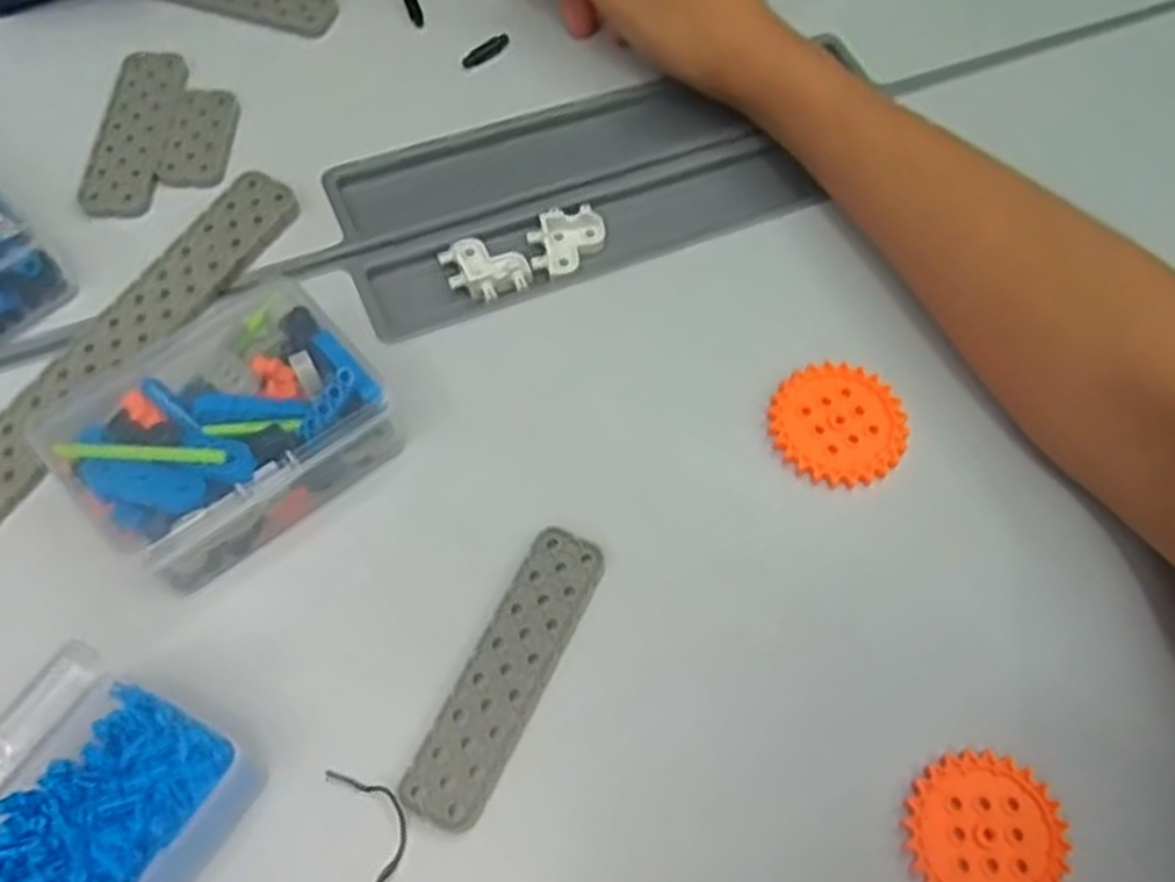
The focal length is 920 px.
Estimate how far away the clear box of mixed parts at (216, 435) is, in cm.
30.5
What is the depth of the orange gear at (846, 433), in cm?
33.9
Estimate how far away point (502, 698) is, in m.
0.288
